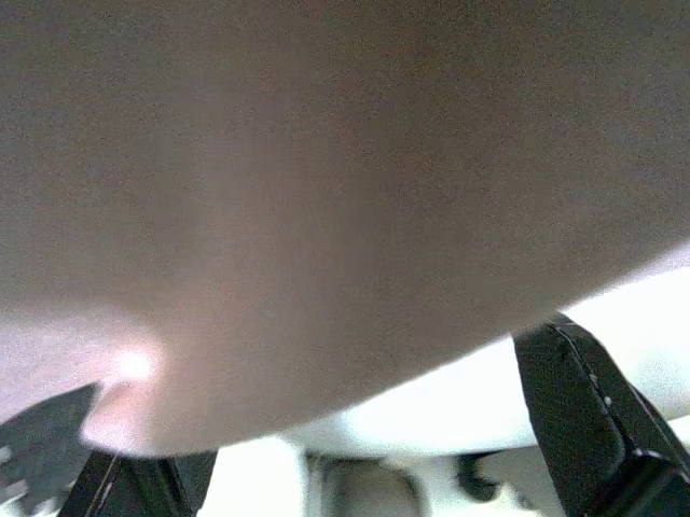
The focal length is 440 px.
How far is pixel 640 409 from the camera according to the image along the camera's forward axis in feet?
0.231

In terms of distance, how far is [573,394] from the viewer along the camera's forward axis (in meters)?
0.077

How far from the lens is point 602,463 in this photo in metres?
0.069

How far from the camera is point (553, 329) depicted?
0.086 metres

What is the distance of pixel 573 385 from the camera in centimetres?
7.7

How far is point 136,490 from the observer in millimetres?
73

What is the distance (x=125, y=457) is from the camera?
68 mm

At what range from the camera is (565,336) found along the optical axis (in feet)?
0.272

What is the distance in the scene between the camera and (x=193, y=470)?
0.083m
